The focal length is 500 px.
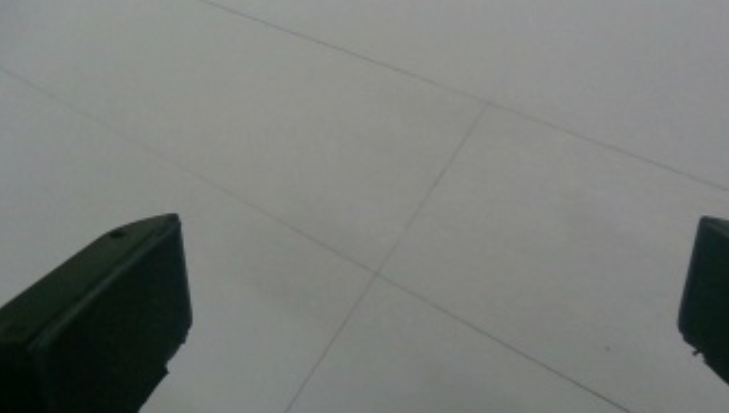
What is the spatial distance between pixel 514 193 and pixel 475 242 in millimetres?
26

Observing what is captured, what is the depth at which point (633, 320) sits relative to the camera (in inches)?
6.50

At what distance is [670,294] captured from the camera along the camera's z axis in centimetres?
16.6

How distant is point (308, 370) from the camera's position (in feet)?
0.580

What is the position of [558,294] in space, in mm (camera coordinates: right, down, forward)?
(69, 31, 174)

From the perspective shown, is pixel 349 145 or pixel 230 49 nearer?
pixel 349 145

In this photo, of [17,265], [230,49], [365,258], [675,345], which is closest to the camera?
[675,345]

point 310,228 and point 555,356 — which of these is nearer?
point 555,356

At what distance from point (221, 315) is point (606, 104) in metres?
0.181

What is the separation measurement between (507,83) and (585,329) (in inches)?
4.46

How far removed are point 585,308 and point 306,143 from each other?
134 mm

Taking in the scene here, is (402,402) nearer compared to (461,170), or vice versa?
(402,402)

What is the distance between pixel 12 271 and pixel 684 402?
0.863 feet

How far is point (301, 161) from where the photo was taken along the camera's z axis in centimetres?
22.2

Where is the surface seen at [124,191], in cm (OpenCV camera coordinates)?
(-10.9, -0.7, 23.1)

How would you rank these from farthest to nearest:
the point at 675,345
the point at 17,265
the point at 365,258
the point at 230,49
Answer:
1. the point at 230,49
2. the point at 17,265
3. the point at 365,258
4. the point at 675,345

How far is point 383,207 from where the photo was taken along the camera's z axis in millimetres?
203

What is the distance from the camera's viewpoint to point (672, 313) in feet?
0.537

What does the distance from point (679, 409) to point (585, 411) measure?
2.8 cm

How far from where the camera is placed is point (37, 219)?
9.12 inches

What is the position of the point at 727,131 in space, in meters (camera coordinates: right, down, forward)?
(0.146, -0.030, 0.192)

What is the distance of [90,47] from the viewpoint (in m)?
0.286

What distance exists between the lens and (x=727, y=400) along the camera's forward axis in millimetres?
149
